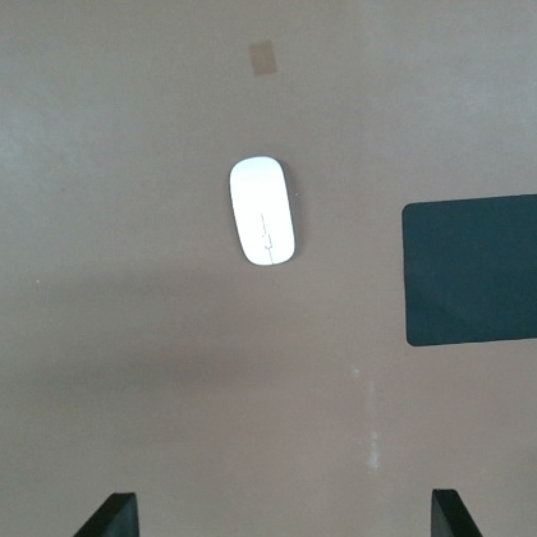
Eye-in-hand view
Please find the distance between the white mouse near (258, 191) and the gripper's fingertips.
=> Distance is 400 millimeters.
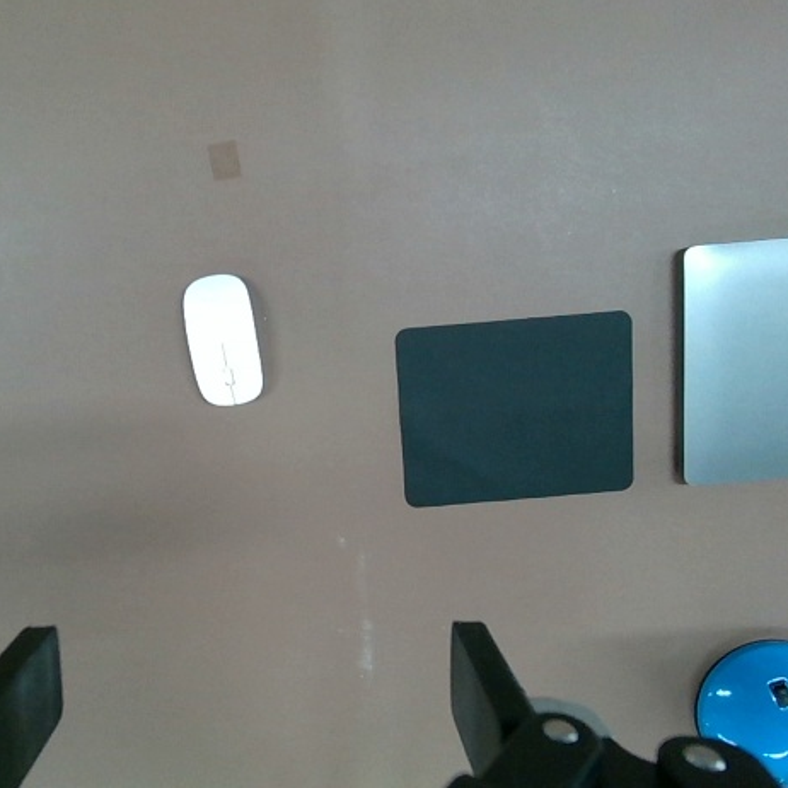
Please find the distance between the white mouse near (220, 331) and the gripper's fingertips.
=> Distance is 415 millimeters.
